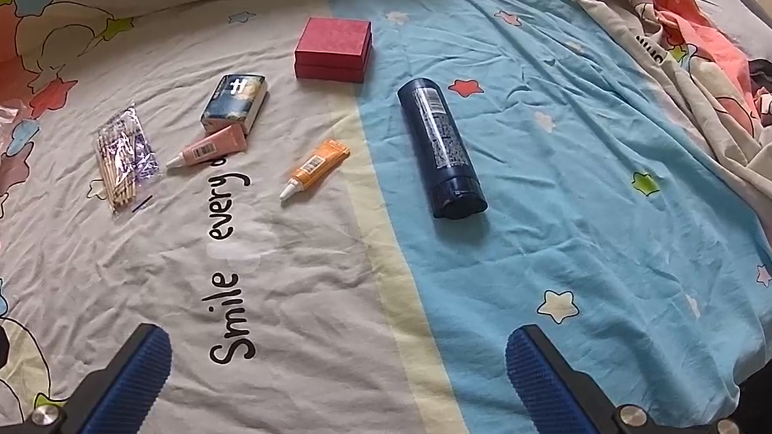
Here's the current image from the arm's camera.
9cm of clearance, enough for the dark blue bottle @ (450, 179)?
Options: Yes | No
Yes
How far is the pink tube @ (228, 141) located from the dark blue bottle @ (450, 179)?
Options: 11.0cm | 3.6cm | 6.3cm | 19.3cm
19.3cm
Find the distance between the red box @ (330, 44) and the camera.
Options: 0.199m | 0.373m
0.373m
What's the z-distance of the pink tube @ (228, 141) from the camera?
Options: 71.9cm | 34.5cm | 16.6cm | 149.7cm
34.5cm
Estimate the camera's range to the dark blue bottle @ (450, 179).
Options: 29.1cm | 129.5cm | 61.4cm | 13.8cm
29.1cm
